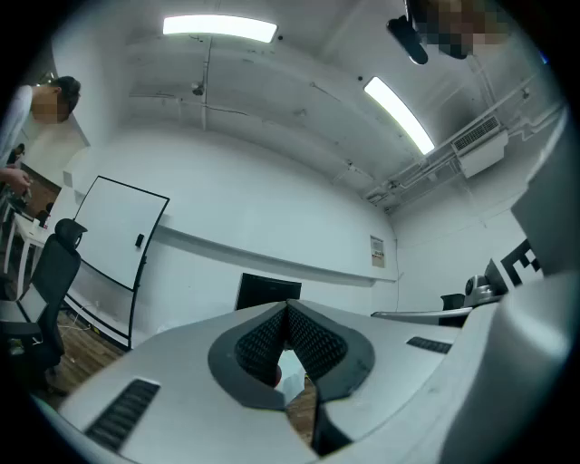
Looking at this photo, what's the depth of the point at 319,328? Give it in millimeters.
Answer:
The estimated depth of the point at 319,328 from the camera is 68 millimeters.
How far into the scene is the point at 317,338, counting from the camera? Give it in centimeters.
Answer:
Looking through the camera, the point at 317,338 is about 6.8 centimeters away.
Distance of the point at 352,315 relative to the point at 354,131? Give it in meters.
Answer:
The point at 352,315 lies at a distance from the point at 354,131 of about 2.369 meters.
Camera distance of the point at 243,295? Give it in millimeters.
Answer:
Looking through the camera, the point at 243,295 is about 762 millimeters away.
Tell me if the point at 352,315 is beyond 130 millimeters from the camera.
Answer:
Nope.
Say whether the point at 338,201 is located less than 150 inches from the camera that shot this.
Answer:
Yep.
